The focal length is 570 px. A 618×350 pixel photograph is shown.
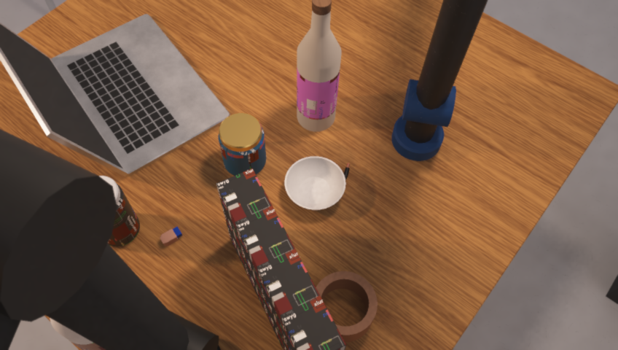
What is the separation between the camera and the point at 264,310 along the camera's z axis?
0.929m

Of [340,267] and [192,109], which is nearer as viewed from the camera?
[340,267]

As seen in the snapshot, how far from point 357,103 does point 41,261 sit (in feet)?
2.884

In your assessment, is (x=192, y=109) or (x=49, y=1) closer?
(x=192, y=109)

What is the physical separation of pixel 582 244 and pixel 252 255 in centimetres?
156.7

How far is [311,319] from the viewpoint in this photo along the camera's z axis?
719mm

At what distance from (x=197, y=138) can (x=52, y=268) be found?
2.538 feet

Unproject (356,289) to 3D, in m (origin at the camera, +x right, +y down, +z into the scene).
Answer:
(0.078, 0.187, 0.929)

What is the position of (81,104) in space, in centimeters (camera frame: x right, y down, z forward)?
(-44.6, -13.8, 111.4)

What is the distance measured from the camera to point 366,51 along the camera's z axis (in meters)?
1.212

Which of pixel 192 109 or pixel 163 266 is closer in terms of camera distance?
pixel 163 266

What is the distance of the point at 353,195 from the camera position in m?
1.039

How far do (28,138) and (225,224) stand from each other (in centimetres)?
42.9

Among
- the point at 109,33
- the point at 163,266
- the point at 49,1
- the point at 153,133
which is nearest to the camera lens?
the point at 163,266

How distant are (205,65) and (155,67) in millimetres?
102

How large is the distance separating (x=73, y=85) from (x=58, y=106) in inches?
7.06

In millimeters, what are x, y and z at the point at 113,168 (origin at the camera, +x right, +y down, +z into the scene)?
(-346, -11, 1002)

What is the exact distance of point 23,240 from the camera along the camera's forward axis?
29.8cm

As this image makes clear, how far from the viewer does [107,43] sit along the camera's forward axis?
1194 millimetres

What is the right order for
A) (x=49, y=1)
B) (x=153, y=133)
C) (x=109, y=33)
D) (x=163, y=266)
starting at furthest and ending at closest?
(x=49, y=1) > (x=109, y=33) > (x=153, y=133) > (x=163, y=266)

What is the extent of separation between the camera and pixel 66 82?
113.8cm

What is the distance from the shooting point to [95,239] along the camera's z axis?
0.366 m

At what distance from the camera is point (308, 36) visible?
924 mm
